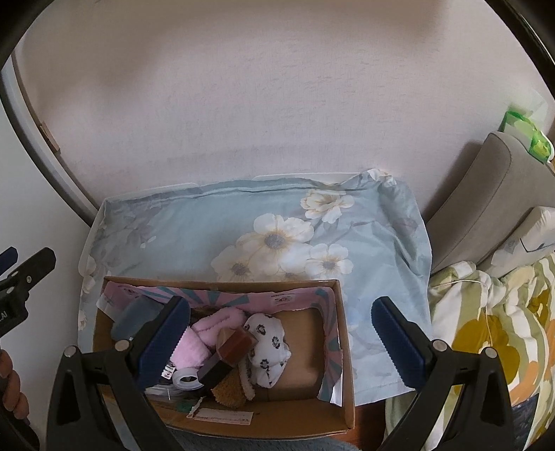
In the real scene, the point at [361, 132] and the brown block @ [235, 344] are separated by 36.9 cm, point to point.
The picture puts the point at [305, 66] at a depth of 24.4 cm.
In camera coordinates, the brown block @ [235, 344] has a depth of 19.6 cm.
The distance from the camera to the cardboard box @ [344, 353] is 17.5 cm.
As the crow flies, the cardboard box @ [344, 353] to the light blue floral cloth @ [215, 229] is 30.4 cm.
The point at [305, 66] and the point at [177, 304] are 31.7 cm apart.
